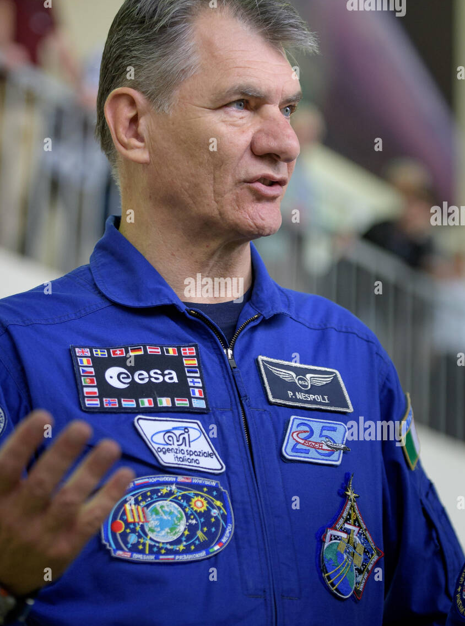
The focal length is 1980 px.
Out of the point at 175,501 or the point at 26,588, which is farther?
the point at 175,501

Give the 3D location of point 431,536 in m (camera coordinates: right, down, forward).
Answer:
(0.33, 0.37, 3.28)

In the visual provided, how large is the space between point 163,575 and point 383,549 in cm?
59

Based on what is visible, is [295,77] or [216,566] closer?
[216,566]

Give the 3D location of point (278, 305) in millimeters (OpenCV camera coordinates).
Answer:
(77, -13, 3300)

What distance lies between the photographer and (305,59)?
46.4 ft

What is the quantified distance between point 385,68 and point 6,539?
47.1 ft

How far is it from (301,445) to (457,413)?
9.09m

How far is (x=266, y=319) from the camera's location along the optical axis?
328cm

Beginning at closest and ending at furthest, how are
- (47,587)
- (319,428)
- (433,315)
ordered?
(47,587) < (319,428) < (433,315)

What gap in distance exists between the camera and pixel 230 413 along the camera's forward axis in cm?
297

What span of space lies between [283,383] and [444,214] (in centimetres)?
1356

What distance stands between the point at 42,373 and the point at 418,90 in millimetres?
14389

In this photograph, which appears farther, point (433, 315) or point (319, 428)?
point (433, 315)

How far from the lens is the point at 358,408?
3.21 metres

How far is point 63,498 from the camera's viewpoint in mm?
2069

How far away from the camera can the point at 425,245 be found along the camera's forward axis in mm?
12410

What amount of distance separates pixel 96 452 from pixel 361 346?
4.69 feet

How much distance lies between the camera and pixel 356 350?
336cm

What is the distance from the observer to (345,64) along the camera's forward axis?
50.0 ft

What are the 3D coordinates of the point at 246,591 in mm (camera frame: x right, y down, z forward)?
(19, 381, 2703)

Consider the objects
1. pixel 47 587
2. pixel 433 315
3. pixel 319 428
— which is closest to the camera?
pixel 47 587

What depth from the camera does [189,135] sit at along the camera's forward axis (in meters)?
3.28
